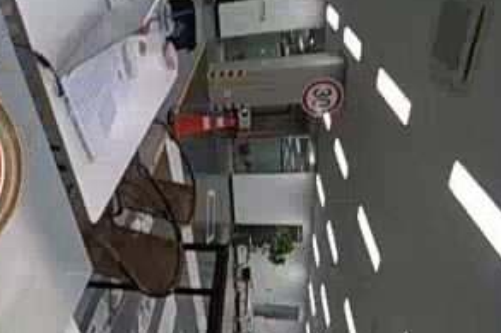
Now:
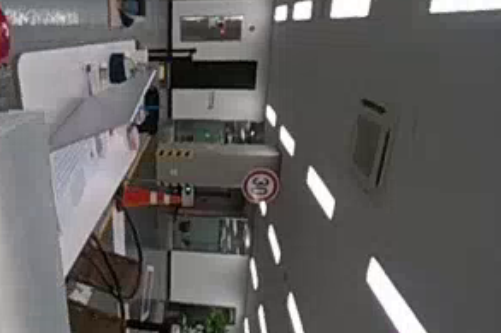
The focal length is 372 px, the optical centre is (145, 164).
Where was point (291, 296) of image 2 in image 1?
[361, 209]
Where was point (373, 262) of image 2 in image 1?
[457, 166]
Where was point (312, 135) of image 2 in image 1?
[382, 34]
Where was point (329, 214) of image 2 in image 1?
[403, 120]
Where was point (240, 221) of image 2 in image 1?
[303, 138]
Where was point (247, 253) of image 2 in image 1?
[312, 170]
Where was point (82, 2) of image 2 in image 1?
out of view
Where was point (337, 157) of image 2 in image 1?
[414, 54]
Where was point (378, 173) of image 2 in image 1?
[466, 64]
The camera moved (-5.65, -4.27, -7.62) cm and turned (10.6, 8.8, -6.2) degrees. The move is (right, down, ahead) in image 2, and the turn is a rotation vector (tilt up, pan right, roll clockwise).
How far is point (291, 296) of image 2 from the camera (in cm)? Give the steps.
In image 1: (361, 209)
Lens distortion: small
Corrected for the turn = (361, 209) rotated by (-10.6, -8.8, 6.2) degrees = (288, 295)
Disparity in x = 288 - 291 = -3 px, too small to triangulate
Estimated depth ≈ 640.1 cm
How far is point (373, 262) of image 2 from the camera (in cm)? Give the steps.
In image 1: (457, 166)
Lens distortion: small
Corrected for the turn = (457, 166) rotated by (-10.6, -8.8, 6.2) degrees = (371, 260)
Disparity in x = 371 - 373 = -2 px, too small to triangulate
Estimated depth ≈ 350.9 cm
